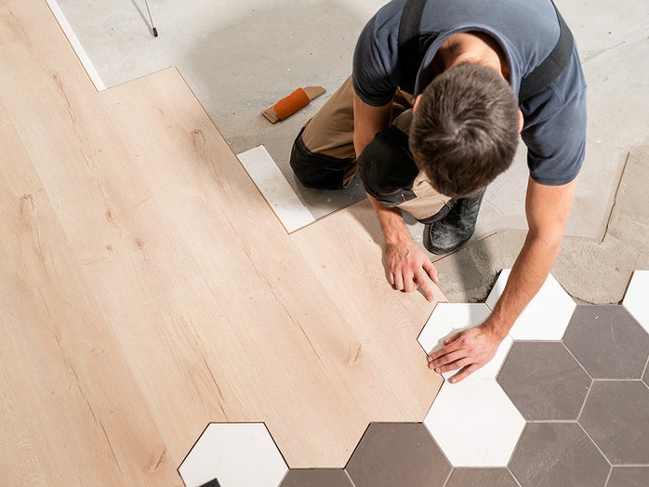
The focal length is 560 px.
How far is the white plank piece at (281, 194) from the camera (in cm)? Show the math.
Edge pixels: (249, 149), (302, 228)
Physical size: about 27.9 cm
Apparent size = sqrt((302 - 249)^2 + (228 - 149)^2) = 95 px
Distance = focal length * physical size / apparent size = 560 * 27.9 / 95 = 164.5 cm
